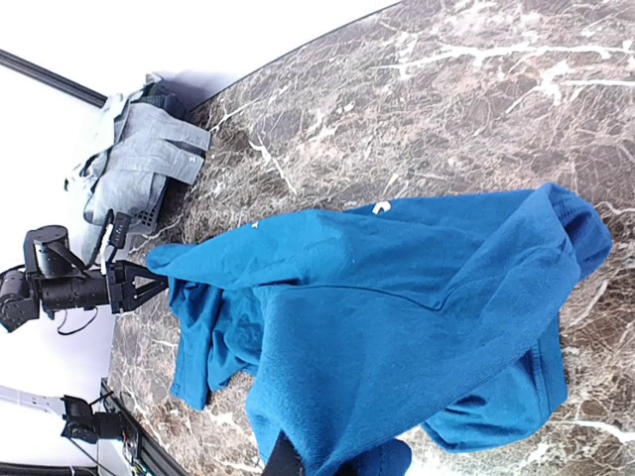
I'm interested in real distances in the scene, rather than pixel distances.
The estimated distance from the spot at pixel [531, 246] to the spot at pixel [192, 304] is 40.3cm.
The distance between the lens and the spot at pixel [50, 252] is 36.4cm.
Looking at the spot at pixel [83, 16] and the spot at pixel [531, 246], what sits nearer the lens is the spot at pixel [531, 246].
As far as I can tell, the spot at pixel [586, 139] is 20.2cm from the camera.
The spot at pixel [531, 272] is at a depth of 16.6cm.
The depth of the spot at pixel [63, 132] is 69.8cm.
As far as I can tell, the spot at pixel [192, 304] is 44.1cm from the camera.
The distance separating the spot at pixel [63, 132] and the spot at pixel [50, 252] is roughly 53.3cm.
